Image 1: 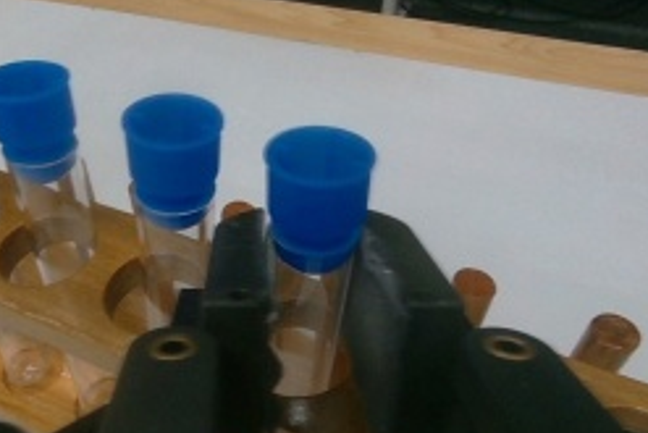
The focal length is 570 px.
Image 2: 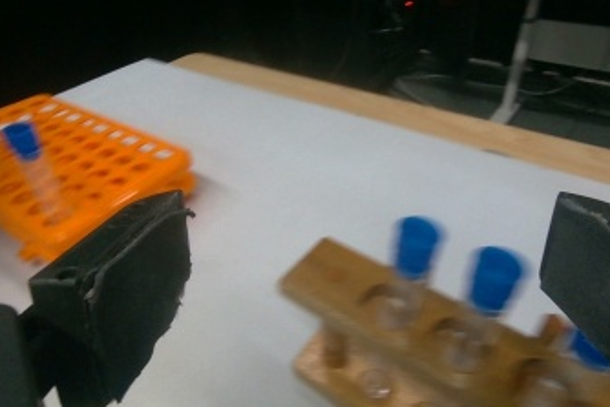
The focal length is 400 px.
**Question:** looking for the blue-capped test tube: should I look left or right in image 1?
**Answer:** left

